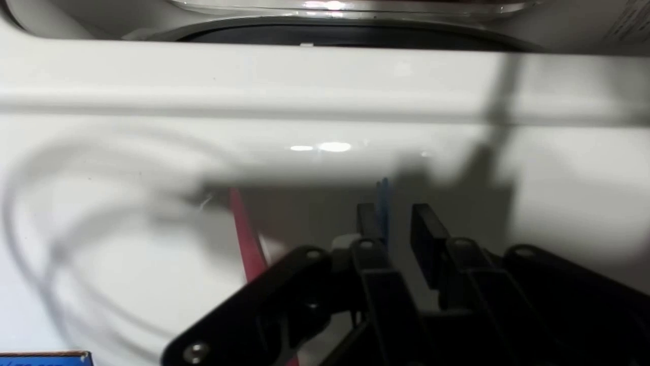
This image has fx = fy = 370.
**farther from camera: the spot located at (384, 203) or pixel (127, 30)?**
In terms of distance to the camera, between the spot located at (384, 203) and pixel (127, 30) the larger belongs to pixel (127, 30).

**Estimate the real-world distance between the red strip located at (246, 234) and the spot located at (384, 203). I need it in centimetres.**
The direct distance between the red strip located at (246, 234) and the spot located at (384, 203) works out to 7.1 centimeters.

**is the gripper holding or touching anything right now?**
there's a thin blue item between or just behind its fingers, but it's not clear whether they're actually gripping it.

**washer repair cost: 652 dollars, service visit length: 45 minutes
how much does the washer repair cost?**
652 dollars

**What's the z-distance of the red strip located at (246, 234) from the camera, in centimetres?**
The range from the camera to the red strip located at (246, 234) is 18.8 centimeters.

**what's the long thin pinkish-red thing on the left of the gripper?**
it's a slim, pointed pinkish-red stick or strip, but i can't tell exactly what it's for.

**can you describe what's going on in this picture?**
a black robot gripper is reaching over a glossy white surface, with its shadow and some looping cable shadows falling across it. a pinkish-red strip and a thin blue item are near the fingers, and the corner of something blue shows at the bottom left. along the top there's a white rim with a dark, curved opening behind it.

